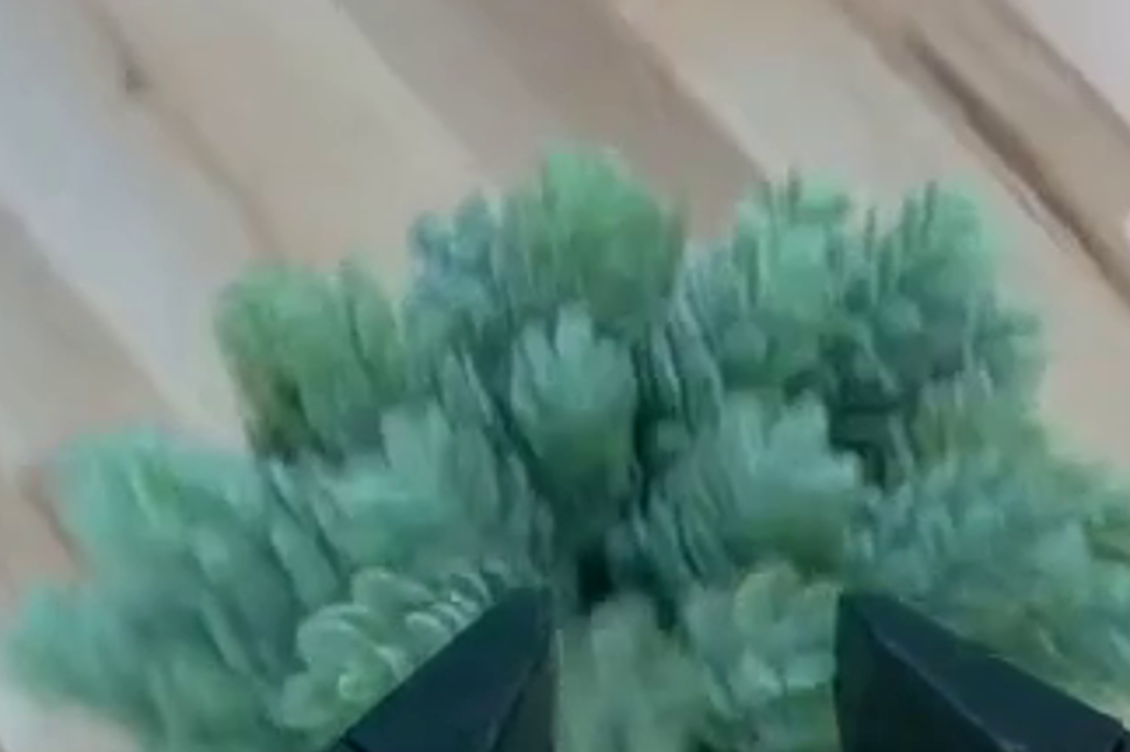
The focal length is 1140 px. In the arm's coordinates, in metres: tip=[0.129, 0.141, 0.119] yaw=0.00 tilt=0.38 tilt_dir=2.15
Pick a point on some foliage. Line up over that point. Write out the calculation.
Foliage: pixel (620, 449)
Going straight down, the gripper lands at: (741, 610)
Error right in the picture ≈ -0.015 m
Error up in the picture ≈ 0.017 m
Picture right, in the arm's axes = (cos(yaw), sin(yaw)) = (cos(0.00), sin(0.00)) = (1.000, 0.000)
Picture up, in the arm's axes = (-sin(yaw), cos(yaw)) = (0.000, 1.000)
Move = error right * picture right + error up * picture up = -0.015 * (1.000, 0.000) + 0.017 * (0.000, 1.000) = (-0.015, 0.017) m
Goal = tip + move = (0.129, 0.141) + (-0.015, 0.017) = (0.114, 0.158) m
Distance to move = sqrt((-0.015)^2 + 0.017^2) = 0.023 m
Lined up before moving (within 0.02 m)? 0.023 >= 0.02, so no
